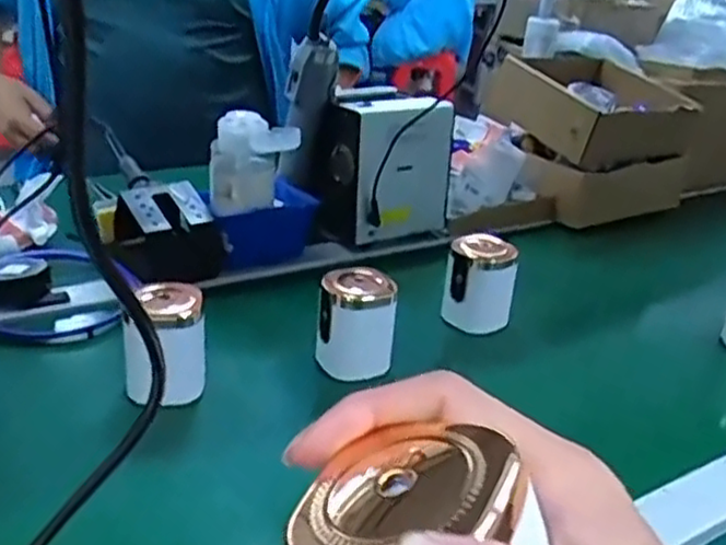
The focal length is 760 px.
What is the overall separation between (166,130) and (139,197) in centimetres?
59.2

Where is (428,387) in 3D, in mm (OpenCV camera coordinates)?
(18, 31, 206)

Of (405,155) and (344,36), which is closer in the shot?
(405,155)

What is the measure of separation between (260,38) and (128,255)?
0.58 m

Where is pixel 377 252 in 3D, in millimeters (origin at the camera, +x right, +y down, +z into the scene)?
(16, -22, 823)

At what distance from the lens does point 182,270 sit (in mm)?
720

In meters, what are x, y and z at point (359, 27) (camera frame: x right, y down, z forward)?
(-0.007, -0.424, 1.324)

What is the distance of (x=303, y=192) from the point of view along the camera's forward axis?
0.80m

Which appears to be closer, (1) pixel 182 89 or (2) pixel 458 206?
(2) pixel 458 206

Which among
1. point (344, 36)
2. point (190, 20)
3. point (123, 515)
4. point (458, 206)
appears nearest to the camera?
point (123, 515)

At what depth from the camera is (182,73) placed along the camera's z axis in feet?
3.99

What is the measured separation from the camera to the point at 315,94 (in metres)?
0.77

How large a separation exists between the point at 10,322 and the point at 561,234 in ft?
2.06

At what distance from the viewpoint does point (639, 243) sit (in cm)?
101.7

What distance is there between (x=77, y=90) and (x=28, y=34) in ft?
0.35

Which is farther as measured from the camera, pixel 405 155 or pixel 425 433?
pixel 405 155

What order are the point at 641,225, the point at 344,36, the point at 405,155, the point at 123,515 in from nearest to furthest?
the point at 123,515 < the point at 405,155 < the point at 641,225 < the point at 344,36

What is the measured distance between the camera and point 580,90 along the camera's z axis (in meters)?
0.92

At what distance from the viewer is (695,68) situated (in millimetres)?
1088

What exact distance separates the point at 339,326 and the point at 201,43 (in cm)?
77.1

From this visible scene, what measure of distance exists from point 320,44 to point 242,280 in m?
0.24

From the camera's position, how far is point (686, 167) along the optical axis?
1.05 meters

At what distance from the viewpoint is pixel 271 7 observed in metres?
1.19
